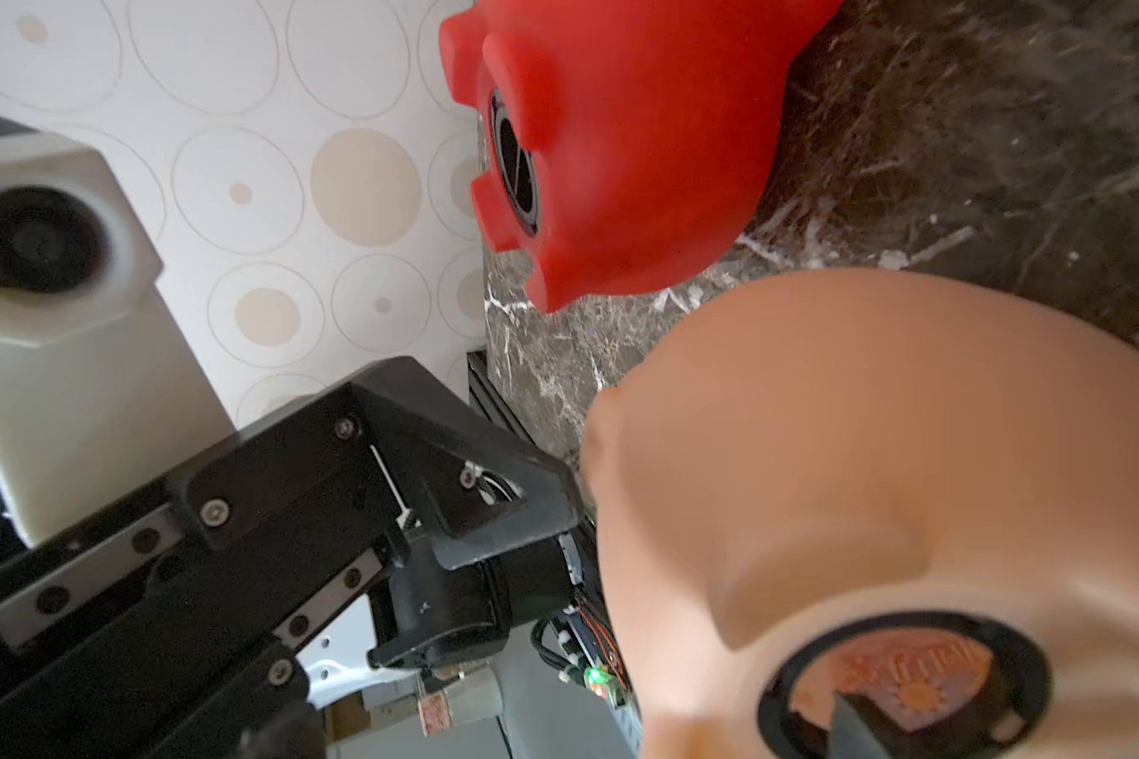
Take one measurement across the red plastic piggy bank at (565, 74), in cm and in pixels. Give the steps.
Real span: about 11.2 cm
Opposite edges: (445, 22), (771, 164)
Apparent span = sqrt((771 - 445)^2 + (164 - 22)^2) = 356 px
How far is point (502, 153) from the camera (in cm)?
19.6
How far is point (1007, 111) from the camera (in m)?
0.137
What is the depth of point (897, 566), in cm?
7.7
